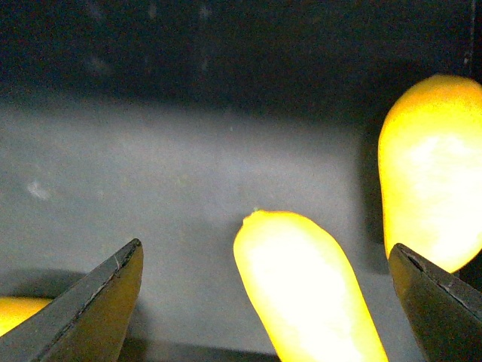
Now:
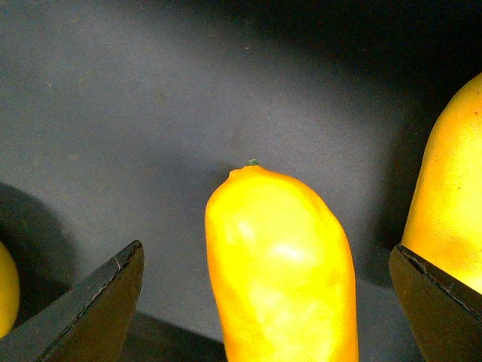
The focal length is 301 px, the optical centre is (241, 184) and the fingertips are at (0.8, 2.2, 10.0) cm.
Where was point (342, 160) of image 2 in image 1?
[322, 187]
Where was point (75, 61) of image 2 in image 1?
[114, 171]
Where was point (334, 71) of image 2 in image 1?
[298, 128]
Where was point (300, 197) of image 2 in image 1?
[299, 225]
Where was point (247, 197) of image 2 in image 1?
[260, 235]
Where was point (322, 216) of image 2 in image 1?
[319, 234]
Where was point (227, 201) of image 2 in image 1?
[248, 240]
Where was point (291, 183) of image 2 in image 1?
[290, 216]
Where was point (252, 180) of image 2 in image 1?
[261, 221]
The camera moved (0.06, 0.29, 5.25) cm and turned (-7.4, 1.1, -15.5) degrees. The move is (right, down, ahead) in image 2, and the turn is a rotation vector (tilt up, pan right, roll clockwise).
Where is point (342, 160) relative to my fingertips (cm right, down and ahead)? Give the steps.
Same point in image 1: (322, 187)
Lens distortion: small
Without the rotation = (322, 187) rotated by (7.4, -1.1, 15.5) degrees = (318, 169)
Shift in x = 318 − 342 = -24 px
Pixels from centre = 318 − 241 = 77 px
Depth = (focal length × move right − pixels from centre × move ahead) ÷ shift = (301 × 0.06 − 77 × 5.25) ÷ (-24) = (18.06 − 404.25) ÷ (-24) = -386.19 ÷ (-24) = 16.1 cm
Right of the camera = (x − centre x) × depth ÷ focal length = (342 − 241) × 16.1 ÷ 301 = 5.4 cm
Down from the camera = (y − centre y) × depth ÷ focal length = (160 − 184) × 16.1 ÷ 301 = -1.3 cm
From the fingertips = (right, down, depth) − fingertips = (5.4, -1.3, 16.1) − (0.8, 2.2, 10.0) = (4.6, -3.5, 6.1) cm
Between the fingers? no
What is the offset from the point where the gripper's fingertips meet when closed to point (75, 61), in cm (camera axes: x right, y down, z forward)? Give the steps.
Same point in image 1: (114, 171)
Lens distortion: small
Without the rotation = (114, 171) rotated by (7.4, -1.1, 15.5) degrees = (118, 96)
Shift in x = 118 − 75 = 43 px
Pixels from centre = 118 − 241 = -123 px
Depth = (focal length × move right − pixels from centre × move ahead) ÷ shift = (301 × 0.06 − (-123) × 5.25) ÷ 43 = (18.06 − (-645.75)) ÷ 43 = 663.81 ÷ 43 = 15.4 cm
Right of the camera ≈ -8.6 cm
Down from the camera ≈ -6.4 cm
From the fingertips = (right, down, depth) − fingertips = (-8.6, -6.4, 15.4) − (0.8, 2.2, 10.0) = (-9.4, -8.6, 5.4) cm
Between the fingers? no
